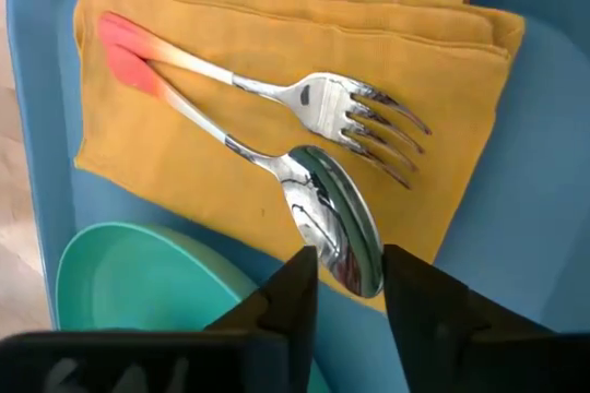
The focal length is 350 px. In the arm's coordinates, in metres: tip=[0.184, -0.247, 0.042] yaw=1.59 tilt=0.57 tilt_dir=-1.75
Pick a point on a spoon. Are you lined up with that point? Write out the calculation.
Spoon: pixel (329, 223)
Spot straight below the gripper: (348, 259)
Offset right in the picture: about -0.006 m
Offset up in the picture: about 0.011 m
Picture right, in the arm's axes = (cos(yaw), sin(yaw)) = (cos(1.59), sin(1.59)) = (-0.019, 1.000)
Picture up, in the arm's axes = (-sin(yaw), cos(yaw)) = (-1.000, -0.019)
Move = offset right * picture right + offset up * picture up = -0.006 * (-0.019, 1.000) + 0.011 * (-1.000, -0.019) = (-0.011, -0.006) m
Target = tip + move = (0.184, -0.247) + (-0.011, -0.006) = (0.173, -0.253) m
Length of the move = sqrt((-0.011)^2 + (-0.006)^2) = 0.013 m
Lined up (within 0.02 m)? 0.013 < 0.02, so yes
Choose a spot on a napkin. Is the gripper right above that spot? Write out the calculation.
Napkin: pixel (292, 121)
Spot straight below the gripper: (348, 259)
Offset right in the picture: about -0.041 m
Offset up in the picture: about 0.040 m
Picture right, in the arm's axes = (cos(yaw), sin(yaw)) = (cos(1.59), sin(1.59)) = (-0.019, 1.000)
Picture up, in the arm's axes = (-sin(yaw), cos(yaw)) = (-1.000, -0.019)
Move = offset right * picture right + offset up * picture up = -0.041 * (-0.019, 1.000) + 0.040 * (-1.000, -0.019) = (-0.039, -0.042) m
Target = tip + move = (0.184, -0.247) + (-0.039, -0.042) = (0.145, -0.289) m
Length of the move = sqrt((-0.039)^2 + (-0.042)^2) = 0.057 m
Lined up (within 0.02 m)? 0.057 >= 0.02, so no
